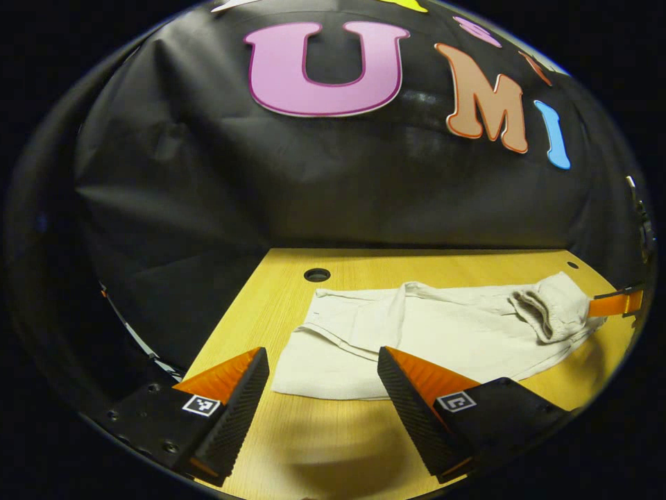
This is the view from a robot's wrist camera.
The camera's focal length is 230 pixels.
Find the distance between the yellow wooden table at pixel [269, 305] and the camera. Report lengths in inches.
About 13.5 inches from the camera.
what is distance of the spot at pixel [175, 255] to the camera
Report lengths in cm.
That's 42.8 centimetres.
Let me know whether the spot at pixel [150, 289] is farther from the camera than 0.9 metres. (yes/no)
No
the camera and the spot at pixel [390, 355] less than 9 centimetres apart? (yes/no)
No
